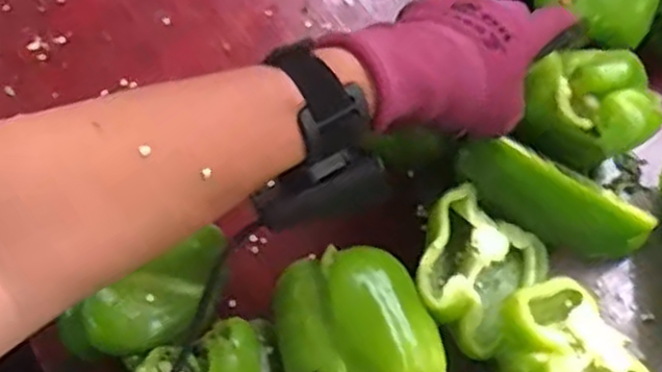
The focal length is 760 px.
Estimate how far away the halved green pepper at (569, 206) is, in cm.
47.0
